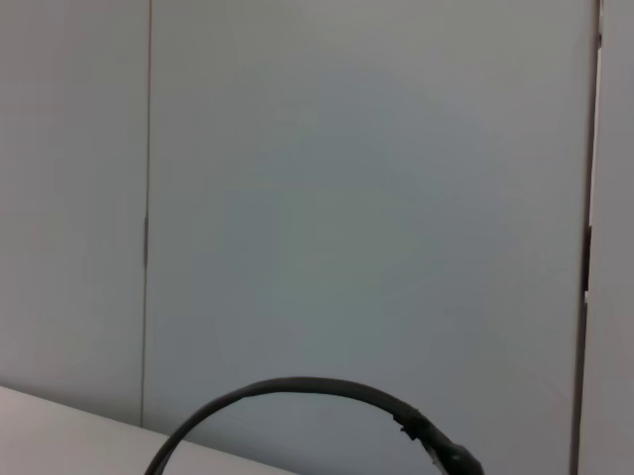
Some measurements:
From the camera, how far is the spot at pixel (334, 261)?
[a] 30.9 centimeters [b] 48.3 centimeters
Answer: b
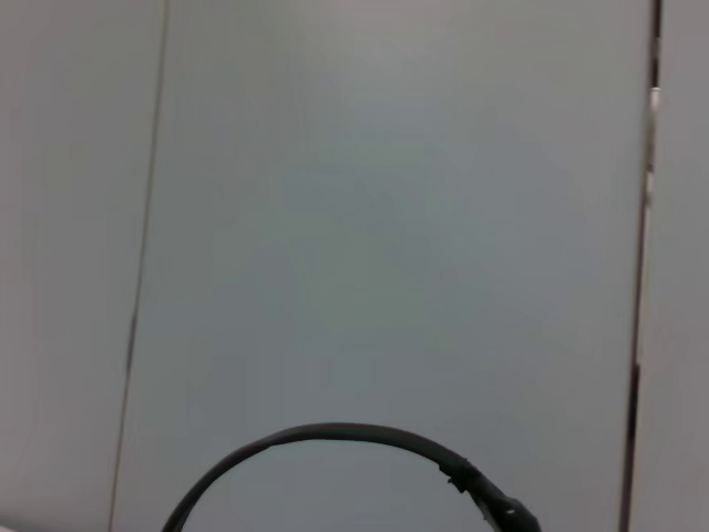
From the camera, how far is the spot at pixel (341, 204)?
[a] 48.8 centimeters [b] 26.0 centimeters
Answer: a
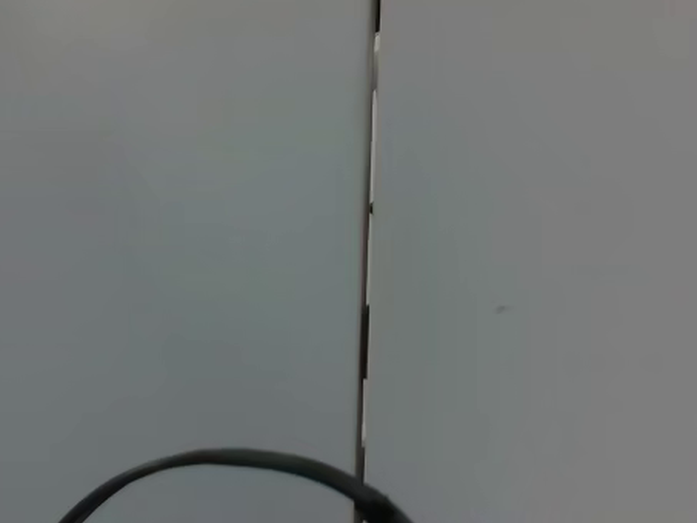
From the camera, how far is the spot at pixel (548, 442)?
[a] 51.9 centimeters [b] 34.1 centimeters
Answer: a
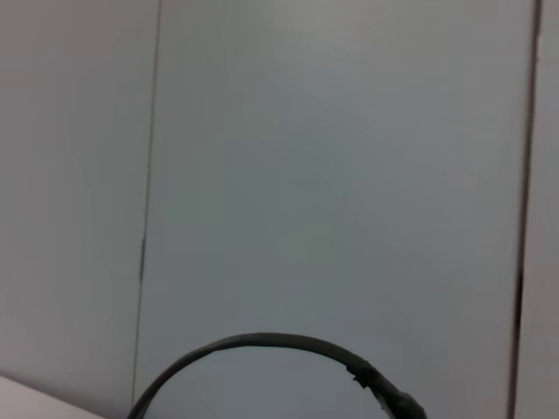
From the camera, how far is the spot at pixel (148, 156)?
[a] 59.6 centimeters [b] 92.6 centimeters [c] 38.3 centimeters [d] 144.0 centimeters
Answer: a
